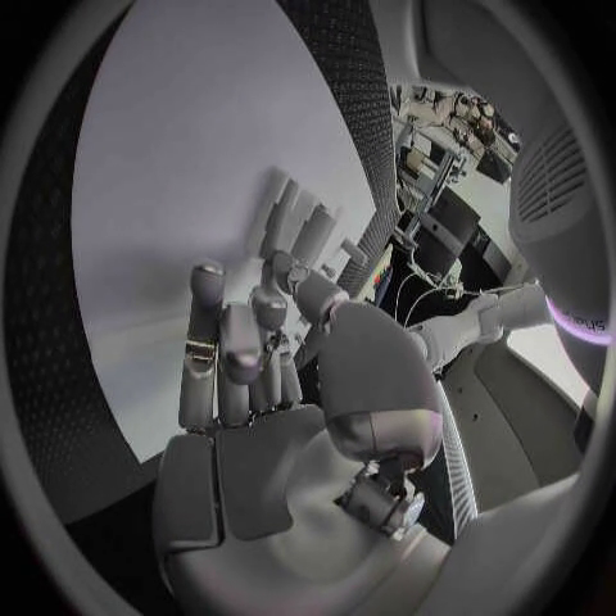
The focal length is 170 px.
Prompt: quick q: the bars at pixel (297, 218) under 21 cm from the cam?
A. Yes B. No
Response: A

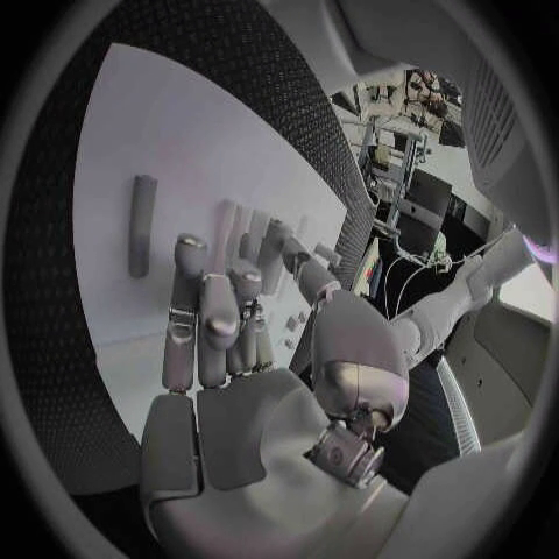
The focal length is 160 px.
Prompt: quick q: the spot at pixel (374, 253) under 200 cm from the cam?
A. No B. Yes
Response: B

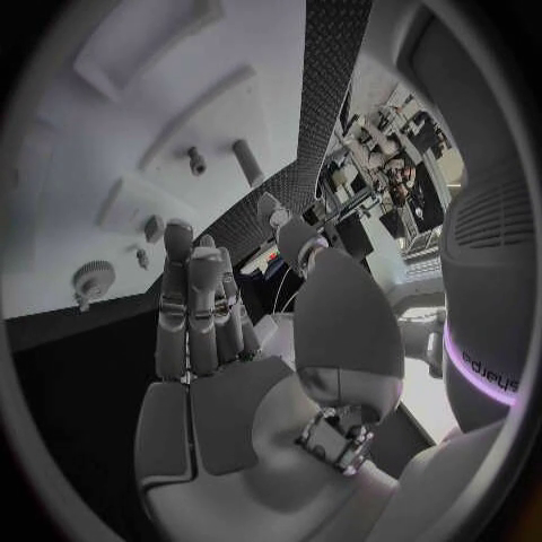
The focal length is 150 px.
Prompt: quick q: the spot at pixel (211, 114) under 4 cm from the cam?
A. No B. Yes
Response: A

